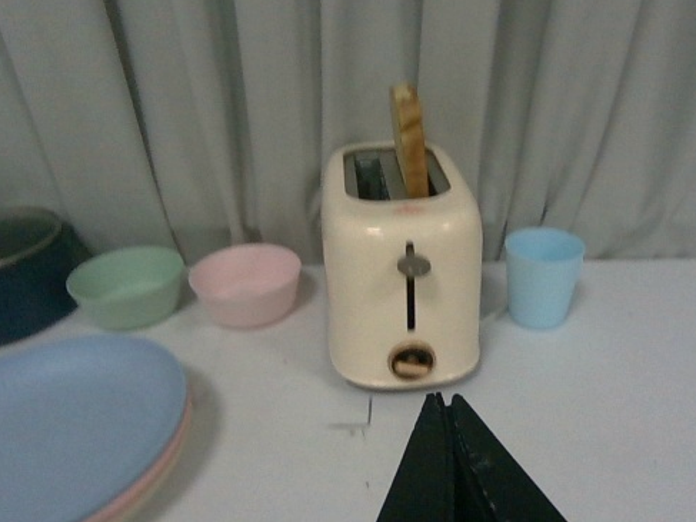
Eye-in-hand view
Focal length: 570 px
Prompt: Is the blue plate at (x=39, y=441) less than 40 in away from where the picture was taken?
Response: Yes.

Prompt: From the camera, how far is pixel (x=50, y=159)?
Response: 634 mm.

